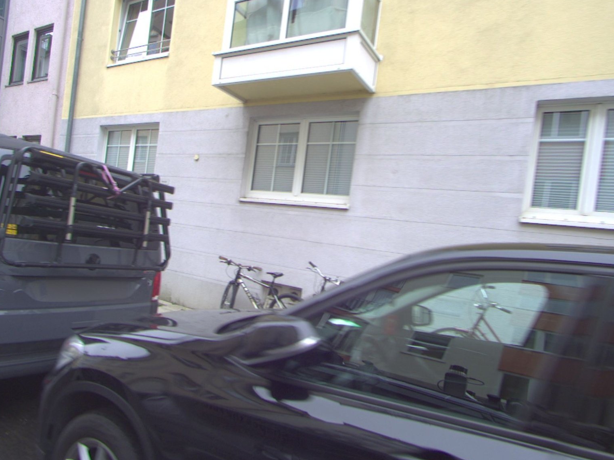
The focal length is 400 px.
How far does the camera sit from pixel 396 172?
5146 mm

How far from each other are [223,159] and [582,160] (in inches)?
191

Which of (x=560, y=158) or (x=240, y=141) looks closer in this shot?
(x=560, y=158)

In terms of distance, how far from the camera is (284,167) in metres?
6.22

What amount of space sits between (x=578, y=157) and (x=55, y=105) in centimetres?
1020

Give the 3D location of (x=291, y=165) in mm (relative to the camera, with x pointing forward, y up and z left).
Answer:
(6150, 955, 253)

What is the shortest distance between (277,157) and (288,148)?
23cm

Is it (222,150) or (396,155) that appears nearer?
(396,155)

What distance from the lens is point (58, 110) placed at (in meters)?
9.16

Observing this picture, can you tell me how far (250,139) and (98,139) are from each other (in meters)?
4.04

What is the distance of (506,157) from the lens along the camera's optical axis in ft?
15.1

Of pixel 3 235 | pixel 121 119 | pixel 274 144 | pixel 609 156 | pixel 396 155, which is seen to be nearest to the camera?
pixel 3 235

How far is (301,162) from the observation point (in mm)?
6005

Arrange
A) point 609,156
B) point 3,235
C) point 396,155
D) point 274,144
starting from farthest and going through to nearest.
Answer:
point 274,144 → point 396,155 → point 609,156 → point 3,235

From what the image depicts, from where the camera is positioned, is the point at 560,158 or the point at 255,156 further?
the point at 255,156

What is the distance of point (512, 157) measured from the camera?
4561 millimetres

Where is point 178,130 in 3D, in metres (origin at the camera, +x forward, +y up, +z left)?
(7.17, 1.74, 2.34)

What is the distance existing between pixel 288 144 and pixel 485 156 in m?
2.78

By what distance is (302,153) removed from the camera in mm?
6013

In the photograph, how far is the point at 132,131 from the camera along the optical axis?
312 inches

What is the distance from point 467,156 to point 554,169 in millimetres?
906

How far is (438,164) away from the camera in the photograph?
4.93 meters

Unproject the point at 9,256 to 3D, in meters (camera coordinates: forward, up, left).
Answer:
(2.66, -0.17, 2.06)
